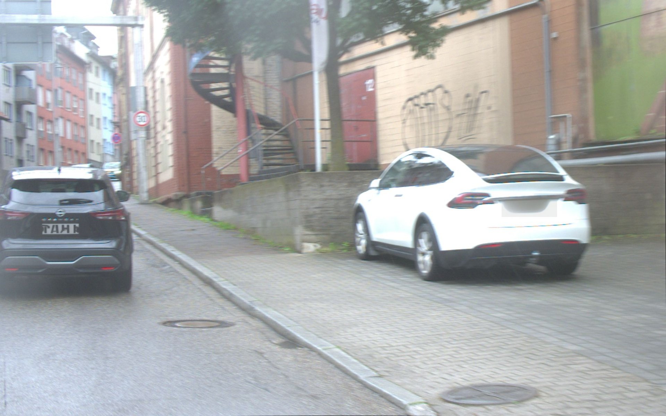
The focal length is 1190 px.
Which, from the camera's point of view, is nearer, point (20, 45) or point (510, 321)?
point (510, 321)

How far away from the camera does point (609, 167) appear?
22158 millimetres

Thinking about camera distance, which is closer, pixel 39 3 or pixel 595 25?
pixel 595 25

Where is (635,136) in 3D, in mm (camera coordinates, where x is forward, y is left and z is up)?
(22632, -5799, 1279)

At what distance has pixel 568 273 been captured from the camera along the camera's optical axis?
14660 millimetres

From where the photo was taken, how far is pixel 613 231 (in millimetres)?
20222

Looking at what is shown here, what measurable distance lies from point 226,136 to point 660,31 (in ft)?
57.4

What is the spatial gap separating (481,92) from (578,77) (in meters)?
3.68

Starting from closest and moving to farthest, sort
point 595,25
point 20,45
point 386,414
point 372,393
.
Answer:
point 386,414 → point 372,393 → point 595,25 → point 20,45

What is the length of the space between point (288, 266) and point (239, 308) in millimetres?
4054

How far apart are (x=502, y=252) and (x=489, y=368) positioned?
14.4 ft

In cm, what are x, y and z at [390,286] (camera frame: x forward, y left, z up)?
(1532, -77, -106)

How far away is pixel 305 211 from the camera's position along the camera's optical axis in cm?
1925

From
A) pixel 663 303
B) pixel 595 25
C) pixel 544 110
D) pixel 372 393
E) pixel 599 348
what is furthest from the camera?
pixel 544 110

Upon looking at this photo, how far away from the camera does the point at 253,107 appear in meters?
34.3

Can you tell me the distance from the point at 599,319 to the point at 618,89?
11.7 meters

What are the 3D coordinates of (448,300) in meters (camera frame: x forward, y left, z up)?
(13.76, -1.36, -1.12)

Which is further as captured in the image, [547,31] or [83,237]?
[547,31]

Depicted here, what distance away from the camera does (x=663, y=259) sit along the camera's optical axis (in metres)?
18.0

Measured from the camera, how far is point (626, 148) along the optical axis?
22.8 m

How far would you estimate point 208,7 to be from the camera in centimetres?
2055

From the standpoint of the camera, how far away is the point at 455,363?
9.90 m

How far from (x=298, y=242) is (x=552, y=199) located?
6.63 m
